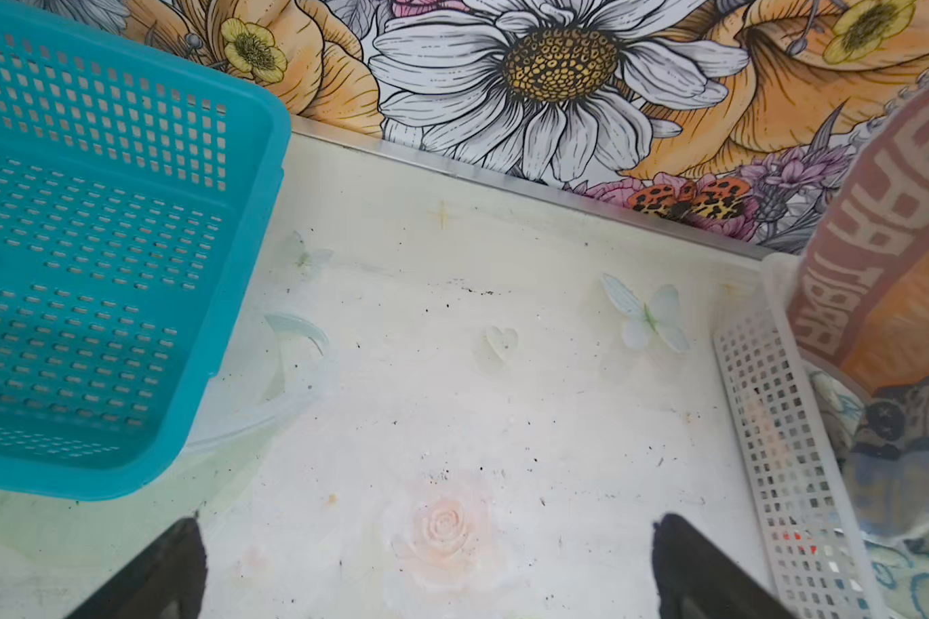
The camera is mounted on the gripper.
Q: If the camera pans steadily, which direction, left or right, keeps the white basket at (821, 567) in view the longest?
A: Right
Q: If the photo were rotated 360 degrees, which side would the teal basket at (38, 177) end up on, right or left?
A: Left
